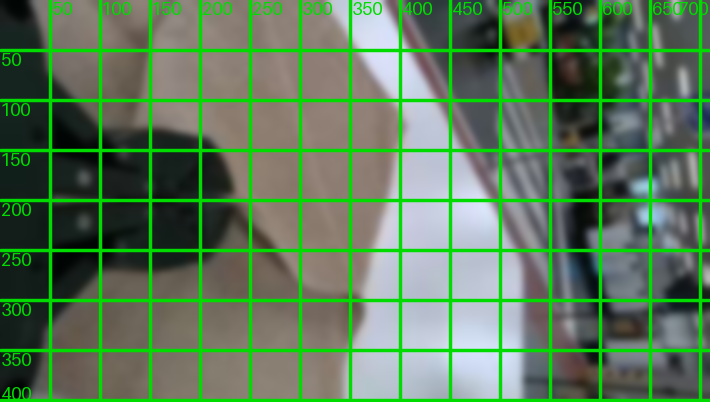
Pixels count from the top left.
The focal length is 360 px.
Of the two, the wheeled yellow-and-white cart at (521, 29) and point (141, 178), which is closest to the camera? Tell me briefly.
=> Point (141, 178), by the look of it.
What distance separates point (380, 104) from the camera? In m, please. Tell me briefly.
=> Depth: 0.465 meters.
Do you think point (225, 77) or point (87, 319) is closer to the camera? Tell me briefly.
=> That's point (87, 319).
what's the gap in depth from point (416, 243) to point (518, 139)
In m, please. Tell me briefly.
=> 4.748 meters, approximately.
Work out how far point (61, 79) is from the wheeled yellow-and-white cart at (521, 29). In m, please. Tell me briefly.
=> It comes to 5.612 meters.
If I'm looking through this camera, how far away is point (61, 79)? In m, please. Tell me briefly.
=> That's 0.192 meters.
